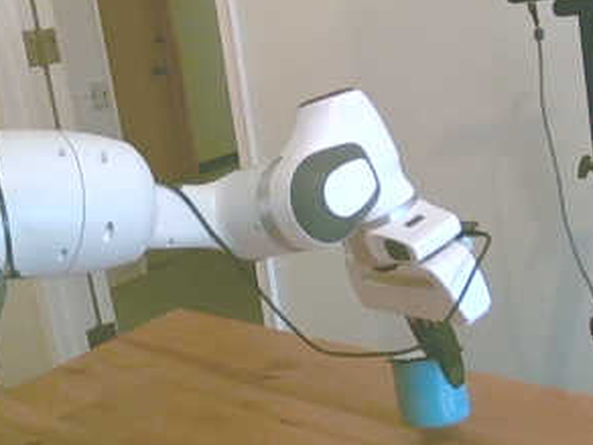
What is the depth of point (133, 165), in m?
0.585
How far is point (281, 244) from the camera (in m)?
0.755
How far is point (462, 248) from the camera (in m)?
0.774
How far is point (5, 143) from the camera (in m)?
0.536
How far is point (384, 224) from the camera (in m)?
0.794
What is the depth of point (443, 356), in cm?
85.8
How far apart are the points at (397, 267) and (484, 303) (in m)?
0.097
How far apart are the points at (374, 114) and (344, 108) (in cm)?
3.6
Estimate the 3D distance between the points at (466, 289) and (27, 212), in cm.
41.7
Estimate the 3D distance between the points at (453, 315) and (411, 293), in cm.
6.2
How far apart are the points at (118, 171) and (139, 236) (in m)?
0.051
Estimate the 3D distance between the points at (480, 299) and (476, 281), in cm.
1.8
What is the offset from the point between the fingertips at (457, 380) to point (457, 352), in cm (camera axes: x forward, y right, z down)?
-1.8, -0.4, -3.4
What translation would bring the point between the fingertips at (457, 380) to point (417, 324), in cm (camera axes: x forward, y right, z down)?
-1.4, -4.7, -6.4
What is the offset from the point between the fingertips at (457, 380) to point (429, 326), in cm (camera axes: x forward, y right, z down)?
-3.3, -3.7, -6.5
